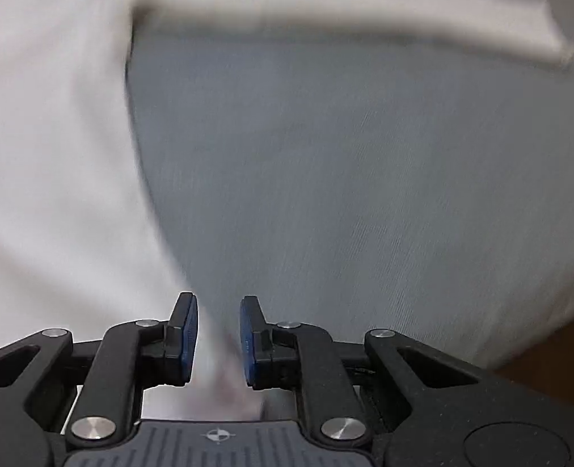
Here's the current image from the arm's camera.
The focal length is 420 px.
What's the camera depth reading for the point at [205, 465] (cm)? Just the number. 5.1
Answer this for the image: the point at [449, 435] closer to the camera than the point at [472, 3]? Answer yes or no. Yes.
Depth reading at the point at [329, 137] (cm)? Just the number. 28.8
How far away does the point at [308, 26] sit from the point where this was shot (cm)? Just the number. 34.4
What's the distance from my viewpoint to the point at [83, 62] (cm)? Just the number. 31.3
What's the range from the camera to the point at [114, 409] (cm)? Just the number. 6.0
